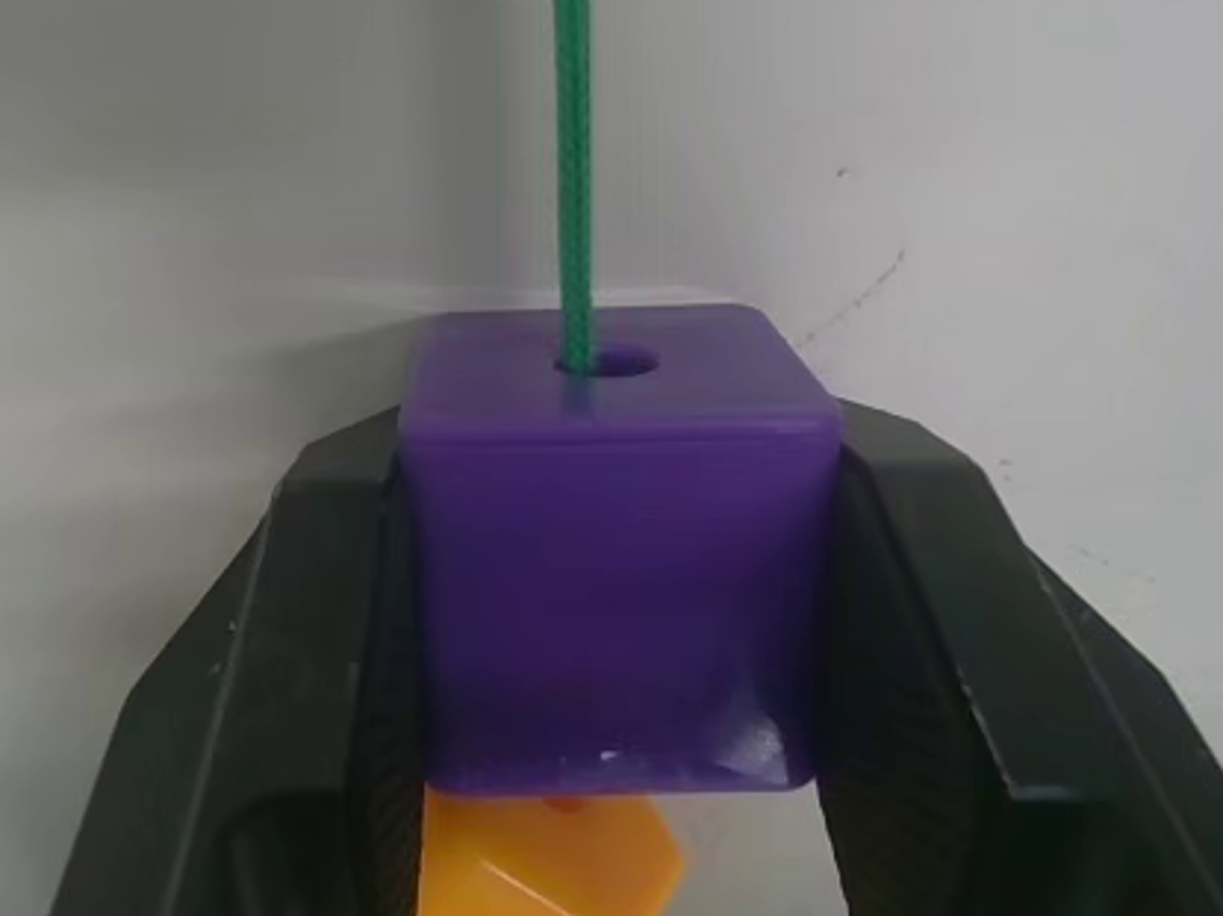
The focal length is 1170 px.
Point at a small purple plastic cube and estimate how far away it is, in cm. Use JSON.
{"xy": [623, 546], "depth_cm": 7.6}
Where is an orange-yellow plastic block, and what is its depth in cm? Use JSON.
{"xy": [543, 914], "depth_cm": 9.5}
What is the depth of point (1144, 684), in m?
0.06
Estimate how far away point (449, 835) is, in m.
0.10
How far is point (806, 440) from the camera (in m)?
0.07
